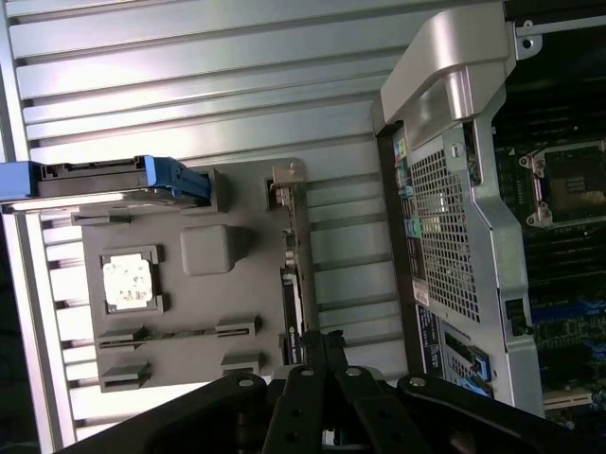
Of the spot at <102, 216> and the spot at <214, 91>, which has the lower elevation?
spot at <214, 91>
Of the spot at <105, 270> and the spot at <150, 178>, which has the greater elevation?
spot at <150, 178>
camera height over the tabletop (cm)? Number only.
35.8
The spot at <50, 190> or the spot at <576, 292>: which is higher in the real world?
spot at <50, 190>
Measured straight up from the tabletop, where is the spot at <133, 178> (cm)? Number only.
15.3
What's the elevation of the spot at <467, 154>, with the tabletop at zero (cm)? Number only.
14.3
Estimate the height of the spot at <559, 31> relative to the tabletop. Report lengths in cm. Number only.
15.5
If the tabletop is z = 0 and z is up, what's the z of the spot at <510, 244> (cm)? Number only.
15.7
